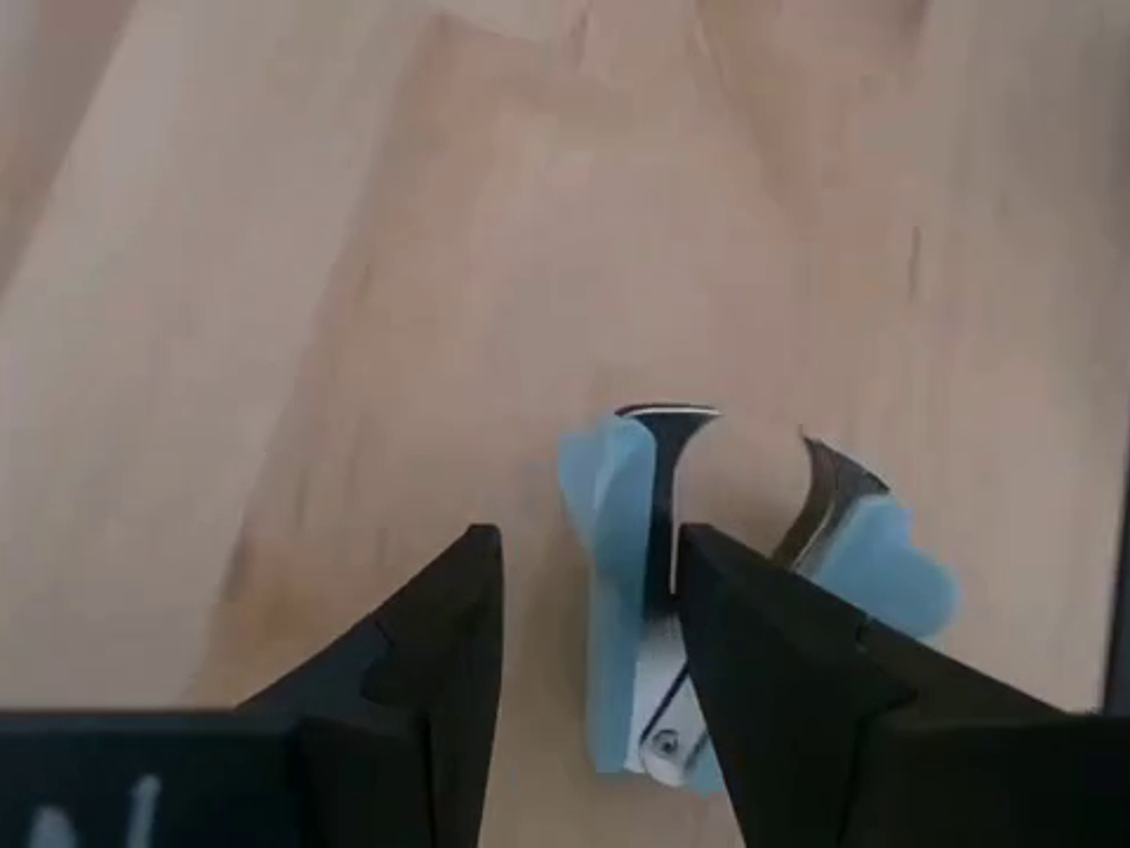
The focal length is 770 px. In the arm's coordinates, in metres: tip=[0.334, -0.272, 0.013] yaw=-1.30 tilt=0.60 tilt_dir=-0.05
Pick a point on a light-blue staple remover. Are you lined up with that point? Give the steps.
Light-blue staple remover: pixel (610, 505)
Where the gripper would land if lowered vertically: (596, 565)
Gap right in the picture ≈ 0.000 m
Gap up in the picture ≈ 0.007 m
Picture right, in the arm's axes = (cos(yaw), sin(yaw)) = (cos(-1.30), sin(-1.30)) = (0.267, -0.964)
Picture up, in the arm's axes = (-sin(yaw), cos(yaw)) = (0.964, 0.267)
Move = gap right × picture right + gap up × picture up = 0.000 × (0.267, -0.964) + 0.007 × (0.964, 0.267) = (0.007, 0.002) m
New position = tip + move = (0.334, -0.272) + (0.007, 0.002) = (0.341, -0.270) m
Length of the move = √(0.007² + 0.002²) = 0.007 m
Lined up (within 0.02 m)? 0.007 < 0.02, so yes
